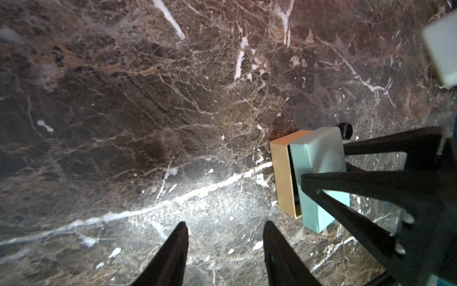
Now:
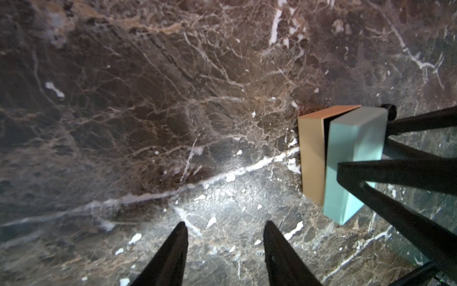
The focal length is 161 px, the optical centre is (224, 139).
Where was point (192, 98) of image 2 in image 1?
[167, 127]
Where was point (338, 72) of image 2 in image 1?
[297, 98]
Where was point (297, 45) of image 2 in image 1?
[259, 78]
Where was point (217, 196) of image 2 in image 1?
[191, 211]
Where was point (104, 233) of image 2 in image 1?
[85, 249]
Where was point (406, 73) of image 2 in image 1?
[360, 96]
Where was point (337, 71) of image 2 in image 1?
[296, 97]
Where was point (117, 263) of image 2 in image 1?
[98, 277]
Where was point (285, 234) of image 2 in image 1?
[258, 243]
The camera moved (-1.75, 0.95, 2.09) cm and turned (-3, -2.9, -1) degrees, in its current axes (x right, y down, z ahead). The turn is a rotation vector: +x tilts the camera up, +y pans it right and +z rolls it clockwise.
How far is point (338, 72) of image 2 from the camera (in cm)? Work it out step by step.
Same point in image 1: (297, 98)
Lens distortion: small
Corrected for the turn = (297, 98) rotated by (3, 2.9, 1) degrees = (309, 89)
Shift in x = 309 - 338 = -29 px
Pixels from centre = 309 - 224 = 85 px
Depth = (focal length × move right - pixels from centre × move ahead) / shift = (161 × (-1.75) - 85 × 2.09) / (-29) = (-281.75 - 177.65) / (-29) = -459.4 / (-29) = 15.8 cm
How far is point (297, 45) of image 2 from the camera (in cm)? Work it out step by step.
Same point in image 1: (259, 78)
Lens distortion: small, but non-square pixels can throw off triangulation
Depth by eye ≈ 13.7 cm
